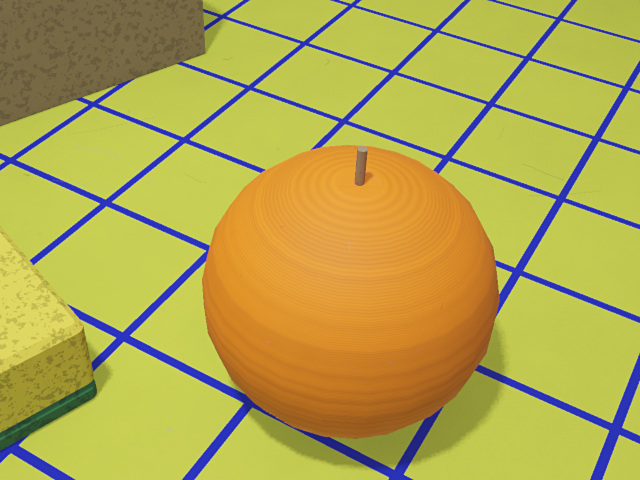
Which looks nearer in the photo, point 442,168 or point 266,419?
point 266,419

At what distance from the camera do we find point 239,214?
0.215 m

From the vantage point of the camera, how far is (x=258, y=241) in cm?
20.5

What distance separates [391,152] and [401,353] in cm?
5.8

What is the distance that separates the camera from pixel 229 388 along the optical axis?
0.829 ft

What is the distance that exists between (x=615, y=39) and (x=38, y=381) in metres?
0.325

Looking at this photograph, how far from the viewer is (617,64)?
1.328ft

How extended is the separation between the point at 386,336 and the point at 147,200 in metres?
0.148

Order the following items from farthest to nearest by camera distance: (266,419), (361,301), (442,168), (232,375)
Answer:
1. (442,168)
2. (266,419)
3. (232,375)
4. (361,301)

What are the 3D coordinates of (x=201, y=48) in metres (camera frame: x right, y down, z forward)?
(-0.054, -0.088, 0.392)

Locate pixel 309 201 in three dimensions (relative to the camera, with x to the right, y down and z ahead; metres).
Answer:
(-0.003, -0.009, 0.206)

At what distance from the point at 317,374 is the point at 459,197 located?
0.060m

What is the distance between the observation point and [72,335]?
22.7 centimetres

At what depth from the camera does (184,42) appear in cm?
38.4

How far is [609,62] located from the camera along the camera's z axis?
1.331 ft

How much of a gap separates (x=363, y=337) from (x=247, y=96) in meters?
0.199

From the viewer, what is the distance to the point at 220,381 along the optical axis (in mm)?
255

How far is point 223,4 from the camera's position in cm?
43.4

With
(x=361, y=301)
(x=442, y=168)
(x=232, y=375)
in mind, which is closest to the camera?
(x=361, y=301)

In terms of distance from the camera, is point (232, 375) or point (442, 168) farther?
point (442, 168)

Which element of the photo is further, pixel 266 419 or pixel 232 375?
pixel 266 419

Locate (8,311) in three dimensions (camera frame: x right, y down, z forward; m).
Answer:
(-0.084, 0.019, 0.230)

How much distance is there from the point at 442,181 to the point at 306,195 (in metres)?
0.038
